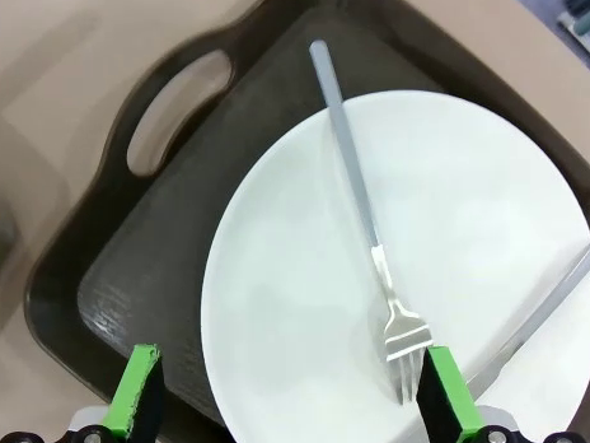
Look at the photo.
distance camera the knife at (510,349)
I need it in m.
0.26 metres, roughly.

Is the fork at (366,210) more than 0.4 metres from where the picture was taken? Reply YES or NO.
NO

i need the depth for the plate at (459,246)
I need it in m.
Looks like 0.26 metres.

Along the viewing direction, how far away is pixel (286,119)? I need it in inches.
It's 10 inches away.

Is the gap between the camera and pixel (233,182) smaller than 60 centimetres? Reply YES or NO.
YES

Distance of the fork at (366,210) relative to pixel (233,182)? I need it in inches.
Approximately 3 inches.

